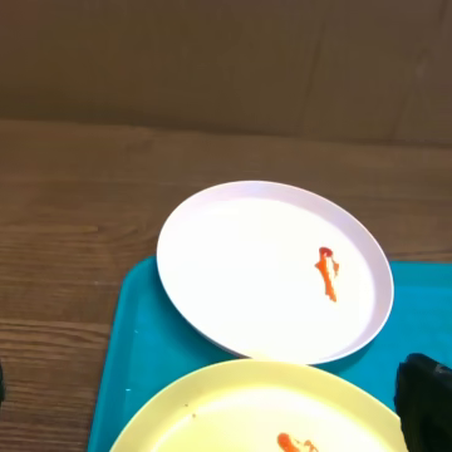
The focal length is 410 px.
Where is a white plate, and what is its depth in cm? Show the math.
Position in the image: (261, 271)
Opposite edges: (157, 258), (391, 284)
Size in the image = √((391 − 157)² + (284 − 258)²) = 235 px
Physical size ≈ 18.3 cm
Depth = focal length × physical size / size in the image = 410 × 18.3 / 235 = 31.9 cm
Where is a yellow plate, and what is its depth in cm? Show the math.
Position in the image: (235, 414)
Opposite edges: (145, 405), (383, 405)
Size in the image = 383 − 145 = 238 px
Physical size ≈ 13.8 cm
Depth = focal length × physical size / size in the image = 410 × 13.8 / 238 = 23.8 cm
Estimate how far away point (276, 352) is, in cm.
28.4
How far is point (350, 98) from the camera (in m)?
0.579
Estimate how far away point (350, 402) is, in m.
0.243
